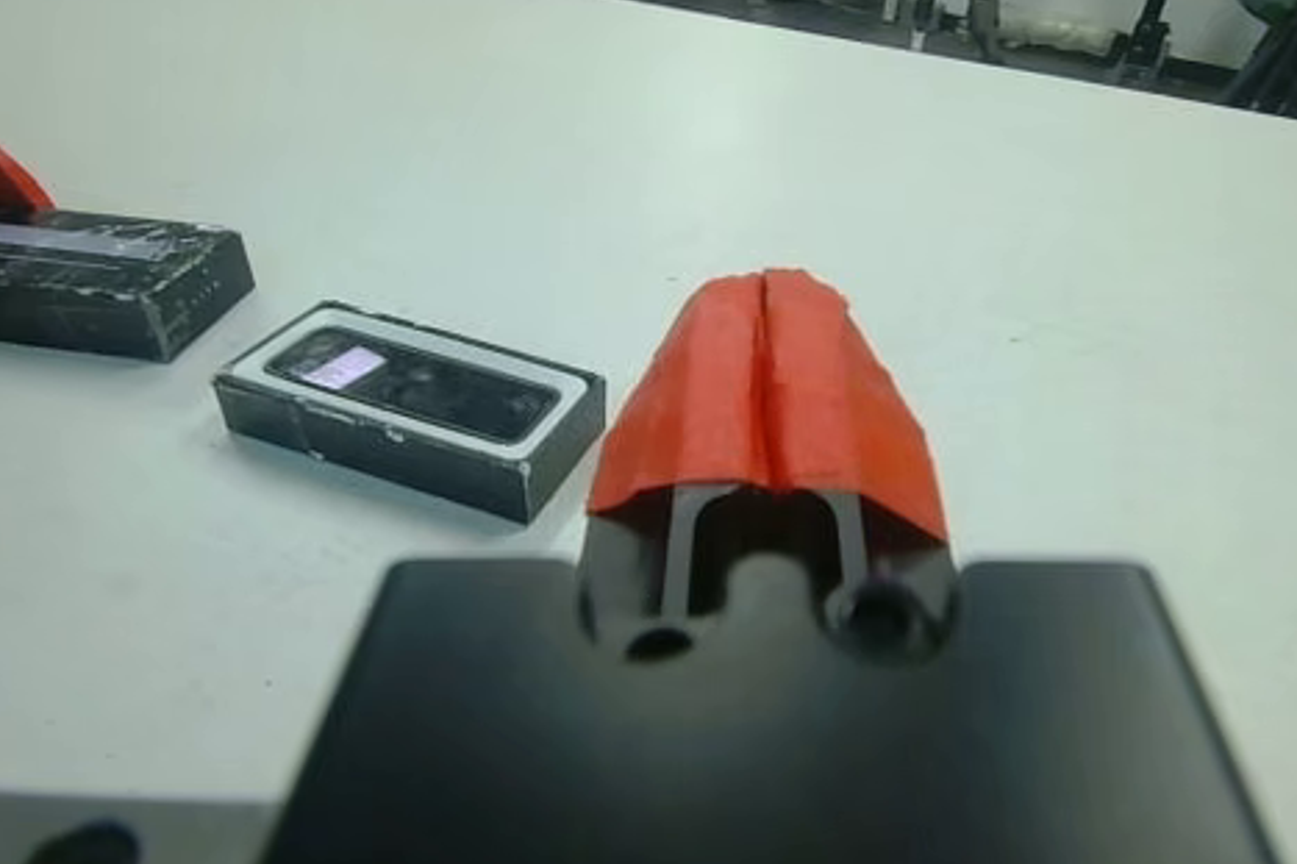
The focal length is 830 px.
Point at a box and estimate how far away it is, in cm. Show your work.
Location: (465, 420)
Opposite edges: (242, 356), (580, 455)
Apparent size = √((580 - 242)² + (455 - 356)²) = 352 px
Real size ≈ 11.1 cm
Depth = focal length · real size / apparent size = 830 · 11.1 / 352 = 26.2 cm
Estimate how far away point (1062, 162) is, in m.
0.506
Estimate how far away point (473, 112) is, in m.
0.490
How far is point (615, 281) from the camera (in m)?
0.354
